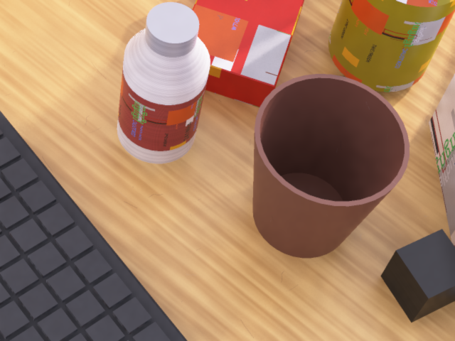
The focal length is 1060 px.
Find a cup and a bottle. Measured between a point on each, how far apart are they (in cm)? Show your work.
Cup: pixel (323, 160), depth ≈ 67.7 cm
Bottle: pixel (163, 85), depth ≈ 61.4 cm
Difference in the image plane ≈ 10.7 cm
Depth difference = 67.7 - 61.4 = 6.3 cm
Straight-line distance = sqrt(difference in the image plane^2 + depth difference^2) = sqrt(10.7^2 + 6.3^2) = 12.4 cm
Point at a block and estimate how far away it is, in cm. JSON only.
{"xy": [422, 275], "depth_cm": 62.6}
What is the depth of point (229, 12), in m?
0.720
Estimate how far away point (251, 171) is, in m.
0.688
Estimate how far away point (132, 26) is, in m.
0.737
